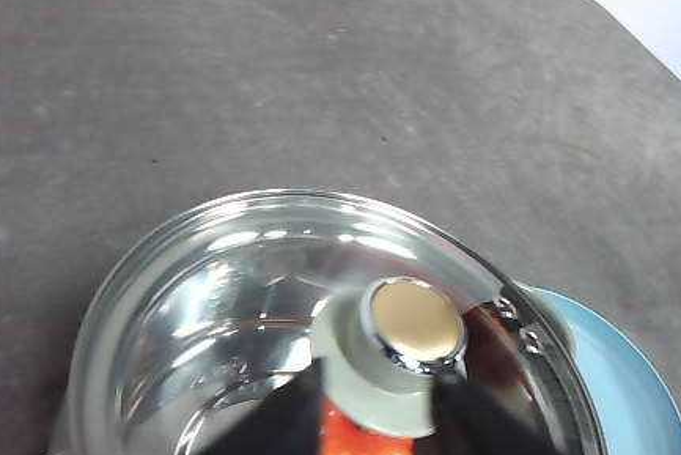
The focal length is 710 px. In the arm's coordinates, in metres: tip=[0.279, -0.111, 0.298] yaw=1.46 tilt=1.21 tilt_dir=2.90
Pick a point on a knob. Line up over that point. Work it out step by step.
Knob: at (398, 339)
Spot straight below the gripper: below the image
Offset right in the image ≈ 0.039 m
Offset up in the image ≈ 0.089 m
Image right, in the arm's axes = (cos(yaw), sin(yaw)) = (cos(1.46), sin(1.46)) = (0.111, 0.994)
Image up, in the arm's axes = (-sin(yaw), cos(yaw)) = (-0.994, 0.111)
Move = offset right * image right + offset up * image up = 0.039 * (0.111, 0.994) + 0.089 * (-0.994, 0.111) = (-0.084, 0.049) m
New position = tip + move = (0.279, -0.111) + (-0.084, 0.049) = (0.195, -0.062) m
Distance to move = sqrt((-0.084)^2 + 0.049^2) = 0.097 m
Lined up to begin with (within 0.02 m)? 0.097 >= 0.02, so no
